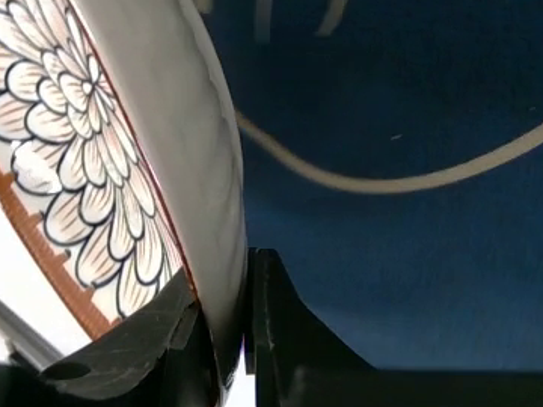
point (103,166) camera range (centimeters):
22.1
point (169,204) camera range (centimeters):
9.5
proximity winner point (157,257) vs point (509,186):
point (509,186)
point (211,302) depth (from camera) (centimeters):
10.6
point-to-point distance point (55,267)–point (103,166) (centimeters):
4.7
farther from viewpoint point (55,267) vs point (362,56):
point (55,267)
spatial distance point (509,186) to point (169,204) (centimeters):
11.1
